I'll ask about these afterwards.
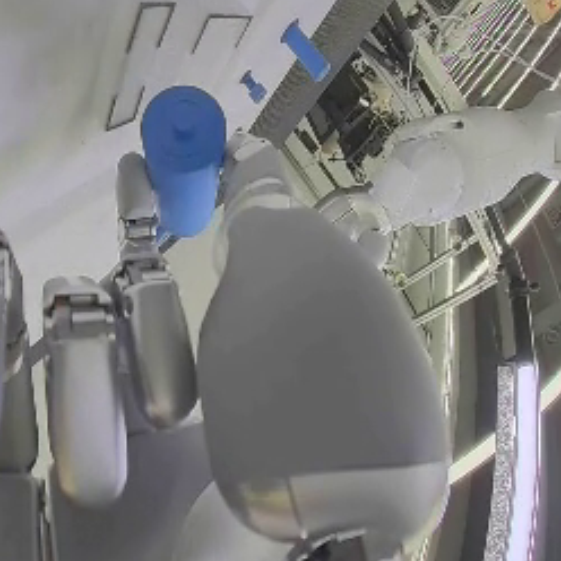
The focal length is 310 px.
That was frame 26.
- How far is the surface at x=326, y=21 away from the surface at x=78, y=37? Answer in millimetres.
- 303 millimetres
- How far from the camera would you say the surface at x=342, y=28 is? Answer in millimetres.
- 366 millimetres
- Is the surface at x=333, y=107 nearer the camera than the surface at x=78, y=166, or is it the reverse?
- the surface at x=78, y=166
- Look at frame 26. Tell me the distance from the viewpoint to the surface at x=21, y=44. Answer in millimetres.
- 59 millimetres
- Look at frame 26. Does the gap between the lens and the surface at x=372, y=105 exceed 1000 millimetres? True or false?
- true
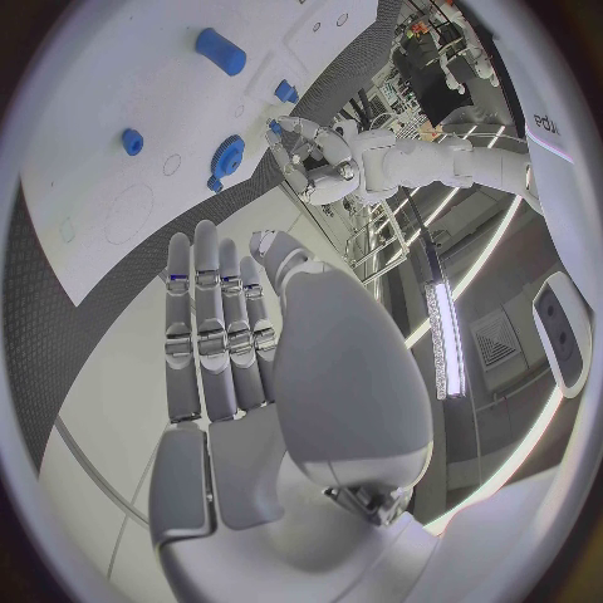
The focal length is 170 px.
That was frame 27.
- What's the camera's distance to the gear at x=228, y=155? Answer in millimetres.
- 197 millimetres
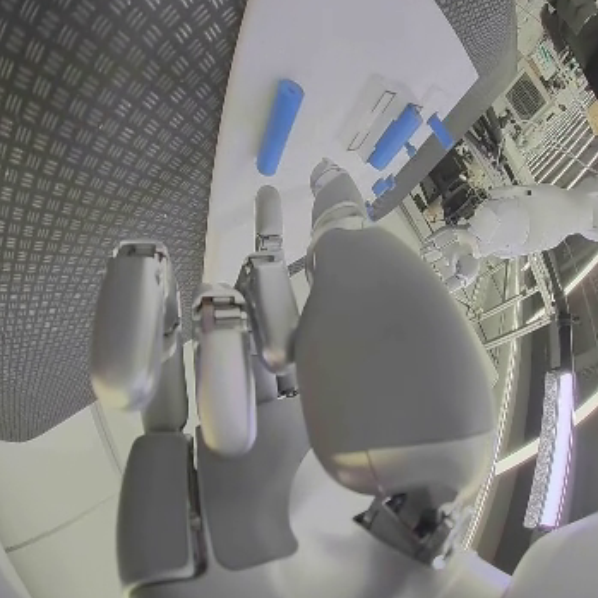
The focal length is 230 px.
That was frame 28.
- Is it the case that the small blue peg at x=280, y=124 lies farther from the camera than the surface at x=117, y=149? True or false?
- true
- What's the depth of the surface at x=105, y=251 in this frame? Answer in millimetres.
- 121 millimetres
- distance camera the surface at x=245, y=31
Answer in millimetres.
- 67 millimetres
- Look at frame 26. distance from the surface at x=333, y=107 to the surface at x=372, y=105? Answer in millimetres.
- 230 millimetres
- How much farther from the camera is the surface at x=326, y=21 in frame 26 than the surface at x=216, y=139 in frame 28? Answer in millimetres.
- 184 millimetres
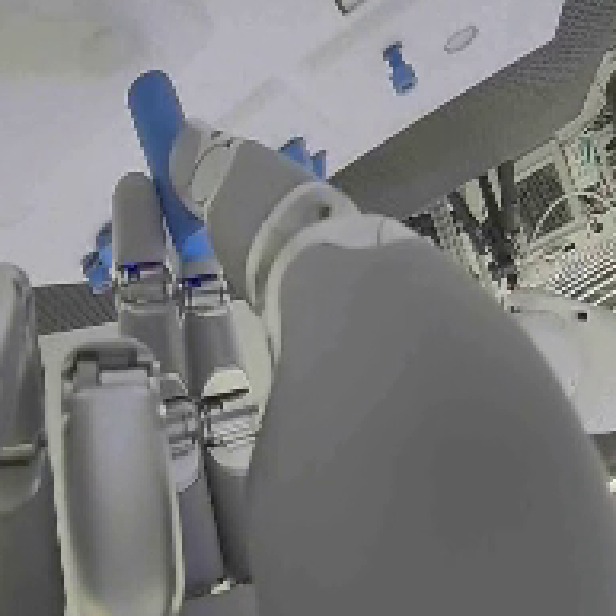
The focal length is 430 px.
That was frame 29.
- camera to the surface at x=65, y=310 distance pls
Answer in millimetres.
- 367 millimetres
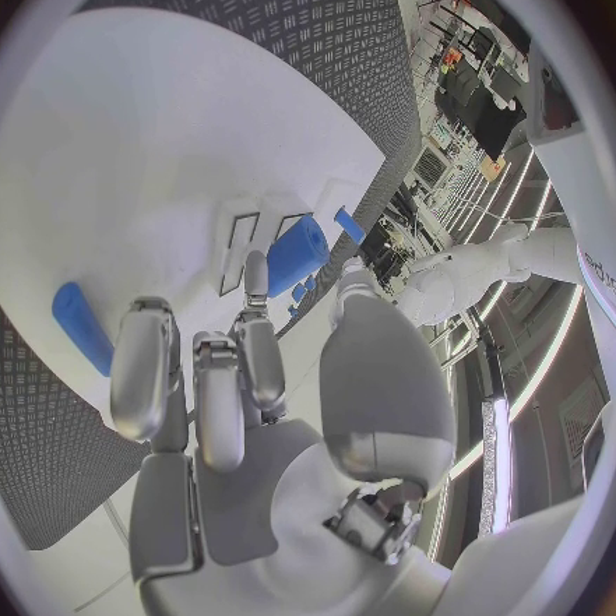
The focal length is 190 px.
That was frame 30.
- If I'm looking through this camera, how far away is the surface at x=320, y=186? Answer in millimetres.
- 160 millimetres
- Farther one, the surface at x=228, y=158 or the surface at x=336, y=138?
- the surface at x=336, y=138
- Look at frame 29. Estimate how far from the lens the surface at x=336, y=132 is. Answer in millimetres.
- 284 millimetres
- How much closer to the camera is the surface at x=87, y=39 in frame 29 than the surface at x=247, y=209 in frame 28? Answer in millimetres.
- 62 millimetres
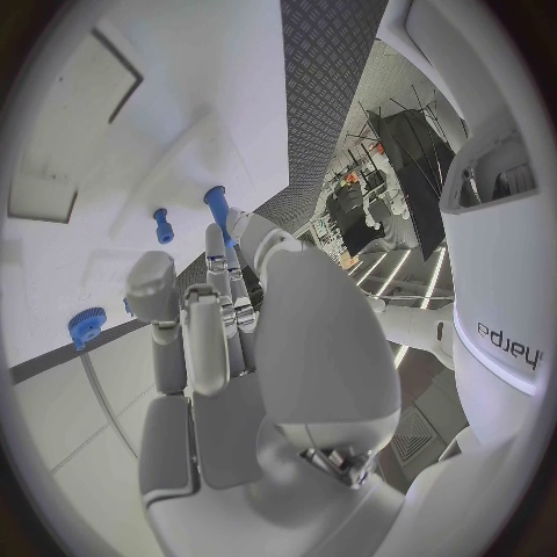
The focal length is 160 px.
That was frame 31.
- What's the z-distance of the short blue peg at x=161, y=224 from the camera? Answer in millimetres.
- 96 millimetres
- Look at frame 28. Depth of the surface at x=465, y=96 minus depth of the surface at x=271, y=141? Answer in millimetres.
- 144 millimetres
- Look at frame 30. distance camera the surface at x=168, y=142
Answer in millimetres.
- 47 millimetres
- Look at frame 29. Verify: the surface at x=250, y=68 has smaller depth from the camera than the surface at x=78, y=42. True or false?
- false
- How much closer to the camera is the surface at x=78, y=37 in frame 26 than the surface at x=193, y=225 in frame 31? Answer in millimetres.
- 76 millimetres
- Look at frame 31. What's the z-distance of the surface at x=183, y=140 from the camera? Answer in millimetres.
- 69 millimetres
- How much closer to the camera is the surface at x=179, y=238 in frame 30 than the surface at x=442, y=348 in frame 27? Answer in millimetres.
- 354 millimetres
